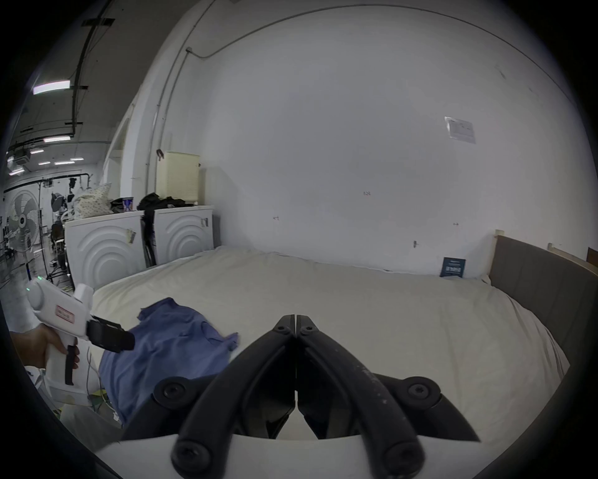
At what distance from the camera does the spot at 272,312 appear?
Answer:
Somewhere near 0.563 m.
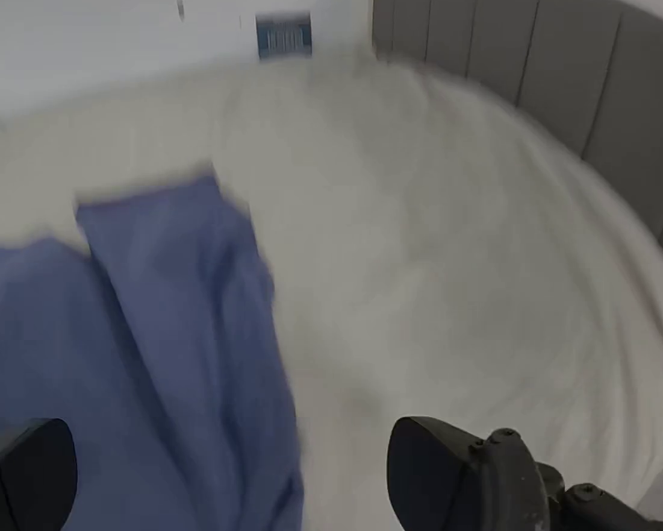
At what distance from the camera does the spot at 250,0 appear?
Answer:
Somewhere near 0.817 m.
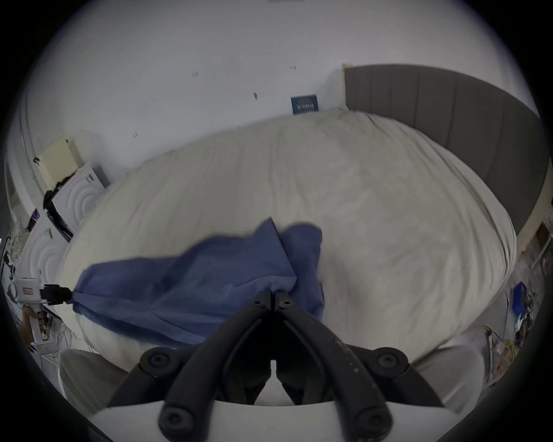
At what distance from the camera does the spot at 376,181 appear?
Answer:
Somewhere near 0.290 m.
